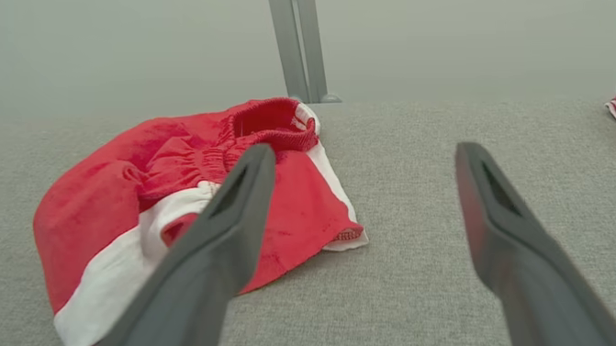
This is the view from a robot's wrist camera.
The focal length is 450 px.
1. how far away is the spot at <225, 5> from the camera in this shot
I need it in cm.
76.4
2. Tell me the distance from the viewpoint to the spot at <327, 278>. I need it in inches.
10.8
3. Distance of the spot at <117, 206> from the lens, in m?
0.251
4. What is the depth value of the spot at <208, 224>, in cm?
8.9
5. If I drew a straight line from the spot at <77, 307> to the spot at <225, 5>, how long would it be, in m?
0.632
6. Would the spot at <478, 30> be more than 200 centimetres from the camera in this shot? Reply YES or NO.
NO.
